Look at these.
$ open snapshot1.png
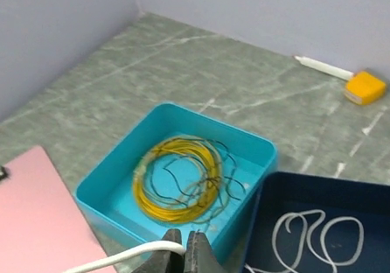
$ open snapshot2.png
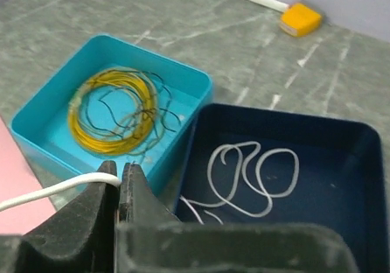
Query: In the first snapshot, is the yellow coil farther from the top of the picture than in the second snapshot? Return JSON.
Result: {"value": "yes"}
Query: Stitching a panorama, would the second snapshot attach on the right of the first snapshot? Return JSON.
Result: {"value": "yes"}
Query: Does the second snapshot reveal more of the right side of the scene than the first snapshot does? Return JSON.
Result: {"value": "yes"}
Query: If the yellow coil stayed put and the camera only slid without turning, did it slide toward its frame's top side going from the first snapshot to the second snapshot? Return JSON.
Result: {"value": "no"}
